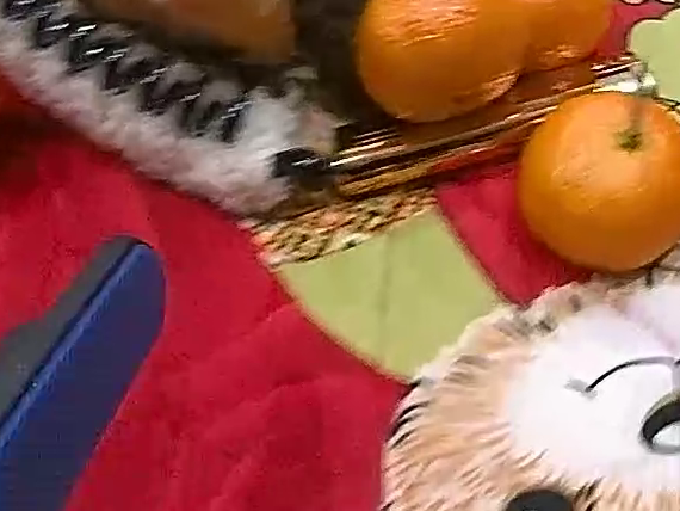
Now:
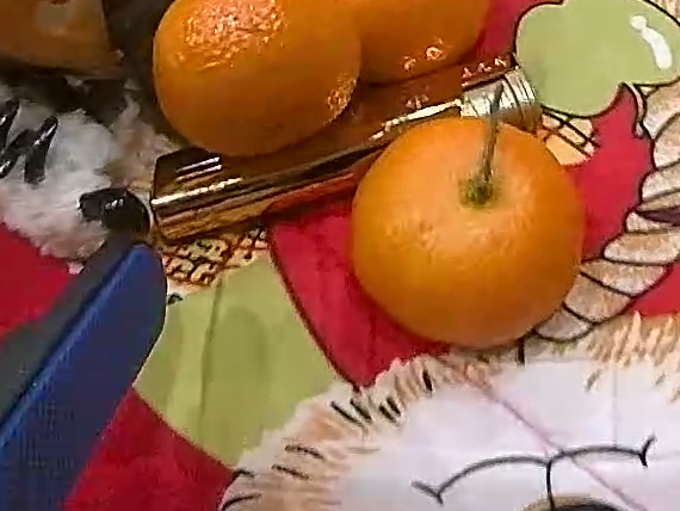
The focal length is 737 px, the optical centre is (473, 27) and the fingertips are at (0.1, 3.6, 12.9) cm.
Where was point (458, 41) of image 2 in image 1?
[588, 41]
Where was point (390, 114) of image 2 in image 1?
[539, 94]
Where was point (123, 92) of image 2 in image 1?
[287, 78]
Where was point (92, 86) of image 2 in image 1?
[270, 69]
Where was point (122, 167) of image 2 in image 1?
[299, 136]
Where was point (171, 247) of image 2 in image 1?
[346, 202]
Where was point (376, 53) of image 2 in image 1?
[534, 45]
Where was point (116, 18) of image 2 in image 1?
[301, 10]
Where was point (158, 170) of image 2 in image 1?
[336, 137]
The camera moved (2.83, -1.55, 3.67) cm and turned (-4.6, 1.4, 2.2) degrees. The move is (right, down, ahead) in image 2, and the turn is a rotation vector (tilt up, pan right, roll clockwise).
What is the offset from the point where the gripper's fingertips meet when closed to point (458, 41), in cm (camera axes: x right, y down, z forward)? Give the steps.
Match in image 1: (588, 41)
Lens distortion: small
Corrected for the turn = (588, 41) rotated by (4.6, -1.4, -2.2) degrees = (569, -22)
Shift in x = 569 - 458 = 111 px
Pixels from centre = 569 - 473 = 96 px
Depth = (focal length * move right - pixels from centre * move ahead) / shift = (737 * 2.83 - 96 * 3.67) / 111 = (2085.71 - 352.32) / 111 = 1733.39 / 111 = 15.6 cm
Right of the camera = (x - centre x) * depth / focal length = (458 - 473) * 15.6 / 737 = -0.3 cm
Down from the camera = (y - centre y) * depth / focal length = (41 - 27) * 15.6 / 737 = 0.3 cm
Offset = (right, down, depth) - fingertips = (-0.3, 0.3, 15.6) - (0.1, 3.6, 12.9) = (-0.4, -3.3, 2.7) cm
If I closed now, would that point be between the fingertips? no
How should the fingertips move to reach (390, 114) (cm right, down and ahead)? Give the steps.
Match in image 1: (539, 94)
Lens distortion: small
Corrected for the turn = (539, 94) rotated by (4.6, -1.4, -2.2) degrees = (522, 32)
Shift in x = 522 - 390 = 132 px
Pixels from centre = 522 - 473 = 49 px
Depth = (focal length * move right - pixels from centre * move ahead) / shift = (737 * 2.83 - 49 * 3.67) / 132 = (2085.71 - 179.83) / 132 = 1905.88 / 132 = 14.4 cm
Right of the camera = (x - centre x) * depth / focal length = (390 - 473) * 14.4 / 737 = -1.6 cm
Down from the camera = (y - centre y) * depth / focal length = (114 - 27) * 14.4 / 737 = 1.7 cm
Offset = (right, down, depth) - fingertips = (-1.6, 1.7, 14.4) - (0.1, 3.6, 12.9) = (-1.7, -1.9, 1.5) cm
If I closed now, would that point be between the fingertips? no
